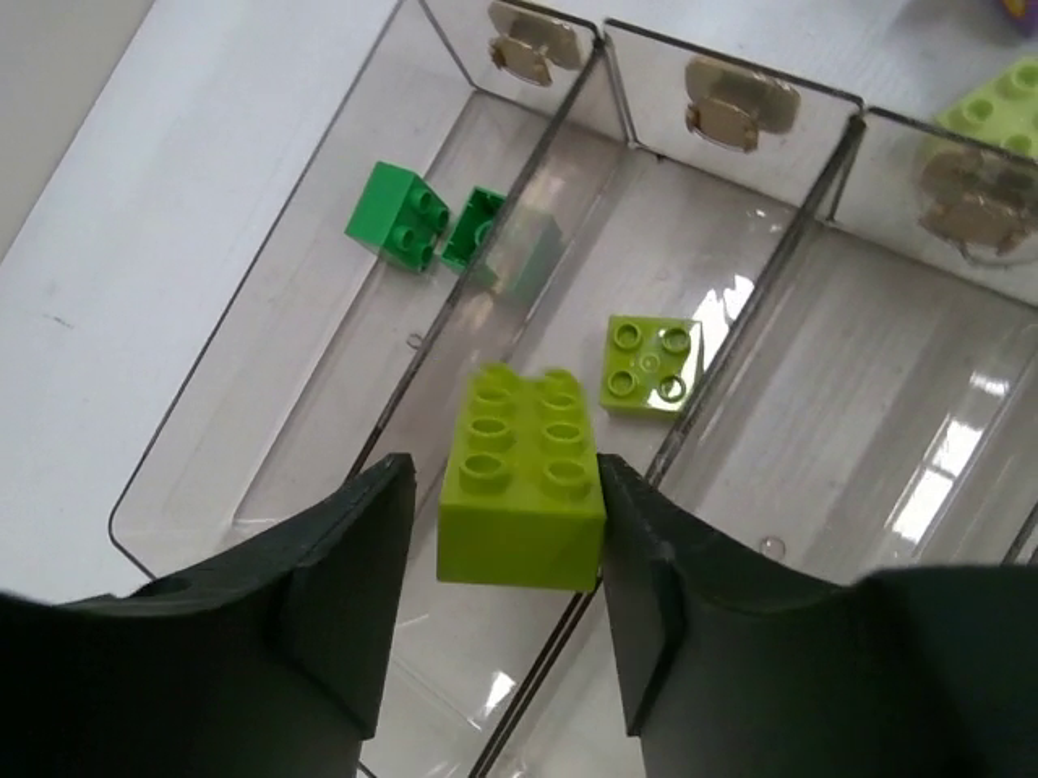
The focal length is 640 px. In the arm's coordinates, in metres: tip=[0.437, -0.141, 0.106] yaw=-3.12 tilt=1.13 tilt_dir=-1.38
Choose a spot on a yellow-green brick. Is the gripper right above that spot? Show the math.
Yellow-green brick: pixel (521, 498)
Spot straight below the gripper: (498, 467)
Error right in the picture ≈ 0.014 m
Error up in the picture ≈ -0.008 m
Picture right, in the arm's axes = (cos(yaw), sin(yaw)) = (cos(-3.12), sin(-3.12)) = (-1.000, -0.022)
Picture up, in the arm's axes = (-sin(yaw), cos(yaw)) = (0.022, -1.000)
Move = error right * picture right + error up * picture up = 0.014 * (-1.000, -0.022) + (-0.008) * (0.022, -1.000) = (-0.014, 0.008) m
New position = tip + move = (0.437, -0.141) + (-0.014, 0.008) = (0.423, -0.133) m
Length of the move = sqrt((-0.014)^2 + 0.008^2) = 0.016 m
Lined up (within 0.02 m)? 0.016 < 0.02, so yes
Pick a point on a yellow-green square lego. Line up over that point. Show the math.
Yellow-green square lego: pixel (654, 355)
Spot straight below the gripper: (498, 467)
Error right in the picture ≈ 0.029 m
Error up in the picture ≈ 0.041 m
Picture right, in the arm's axes = (cos(yaw), sin(yaw)) = (cos(-3.12), sin(-3.12)) = (-1.000, -0.022)
Picture up, in the arm's axes = (-sin(yaw), cos(yaw)) = (0.022, -1.000)
Move = error right * picture right + error up * picture up = 0.029 * (-1.000, -0.022) + 0.041 * (0.022, -1.000) = (-0.028, -0.042) m
New position = tip + move = (0.437, -0.141) + (-0.028, -0.042) = (0.409, -0.183) m
Length of the move = sqrt((-0.028)^2 + (-0.042)^2) = 0.050 m
Already lined up (within 0.02 m)? 0.050 >= 0.02, so no
